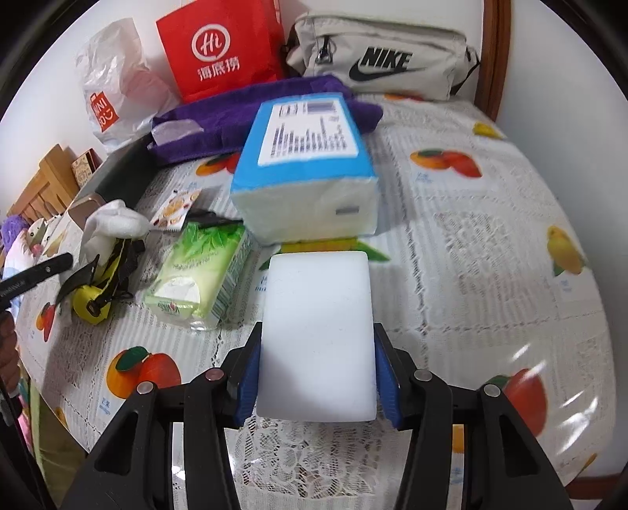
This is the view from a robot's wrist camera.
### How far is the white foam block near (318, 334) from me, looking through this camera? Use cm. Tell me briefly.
Roughly 10.0 centimeters.

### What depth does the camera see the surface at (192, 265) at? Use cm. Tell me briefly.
Looks like 13.9 centimeters.

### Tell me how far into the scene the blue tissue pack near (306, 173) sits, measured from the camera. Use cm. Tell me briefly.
It's 13.0 centimeters away.

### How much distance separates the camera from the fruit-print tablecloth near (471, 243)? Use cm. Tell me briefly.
Roughly 15.8 centimeters from the viewpoint.

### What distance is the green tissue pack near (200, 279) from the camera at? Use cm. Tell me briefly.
Estimated at 13.2 centimeters.

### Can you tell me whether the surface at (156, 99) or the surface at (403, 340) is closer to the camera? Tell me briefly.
the surface at (403, 340)

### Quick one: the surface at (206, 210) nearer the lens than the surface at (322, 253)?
No

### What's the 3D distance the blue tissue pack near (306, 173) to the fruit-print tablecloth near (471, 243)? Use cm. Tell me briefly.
roughly 13.2 centimeters

